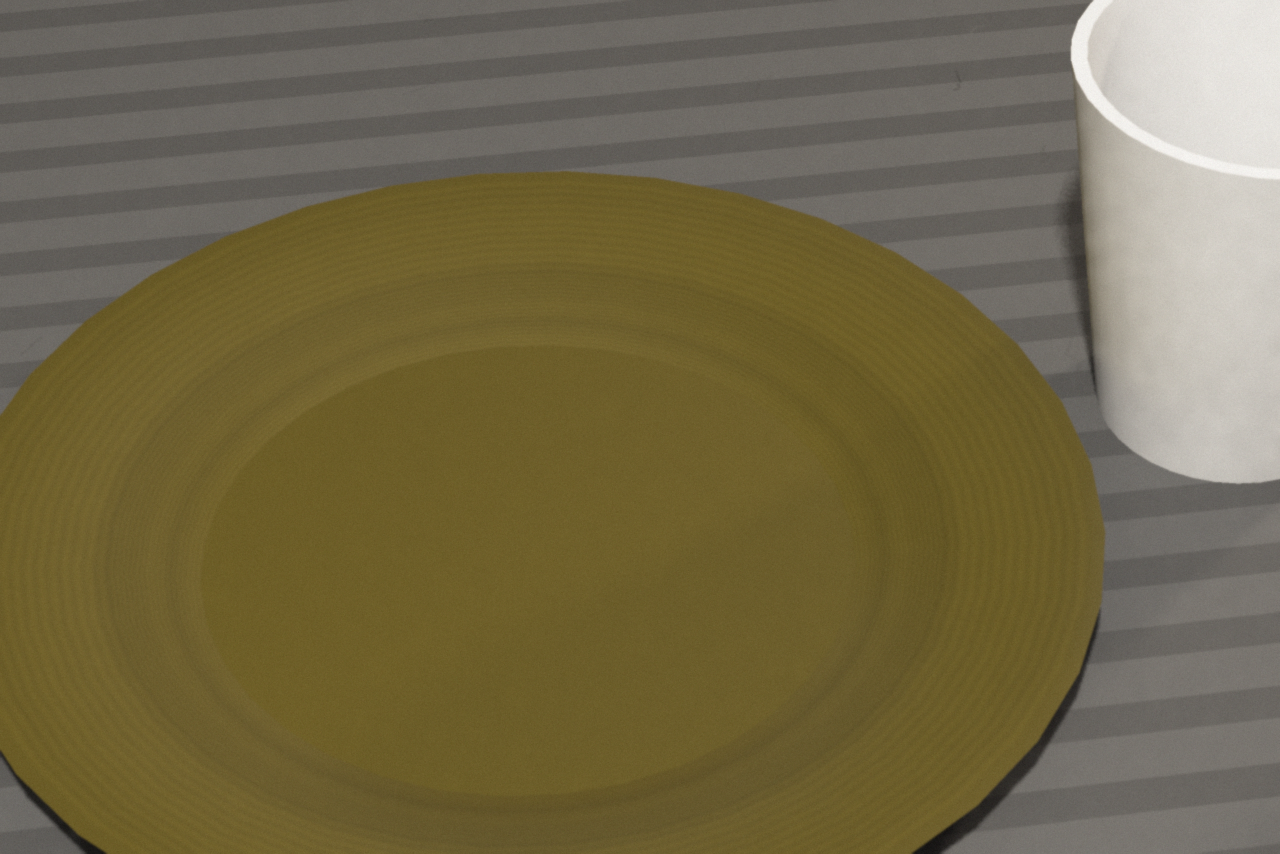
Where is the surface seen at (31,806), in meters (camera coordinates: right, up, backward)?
(-0.110, -0.069, -0.594)

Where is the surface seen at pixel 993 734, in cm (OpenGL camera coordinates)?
(6.3, -5.5, -58.5)

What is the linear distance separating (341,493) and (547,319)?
0.065 m

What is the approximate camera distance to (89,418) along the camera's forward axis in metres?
0.656

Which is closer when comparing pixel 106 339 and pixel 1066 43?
pixel 106 339

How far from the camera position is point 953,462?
2.114ft

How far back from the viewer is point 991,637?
606 millimetres

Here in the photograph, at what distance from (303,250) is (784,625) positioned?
0.145 meters

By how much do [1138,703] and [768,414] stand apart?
10.3 centimetres

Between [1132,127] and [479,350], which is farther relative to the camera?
[479,350]

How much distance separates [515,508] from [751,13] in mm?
186

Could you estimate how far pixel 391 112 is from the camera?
0.754m

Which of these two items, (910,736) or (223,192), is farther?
(223,192)

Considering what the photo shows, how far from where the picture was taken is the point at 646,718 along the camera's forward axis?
0.603 m

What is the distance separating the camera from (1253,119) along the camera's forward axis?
664 mm

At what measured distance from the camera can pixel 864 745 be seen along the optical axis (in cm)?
58.8

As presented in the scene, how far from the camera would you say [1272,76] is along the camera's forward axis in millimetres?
658

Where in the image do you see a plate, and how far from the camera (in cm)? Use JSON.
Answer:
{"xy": [537, 536], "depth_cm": 64.0}
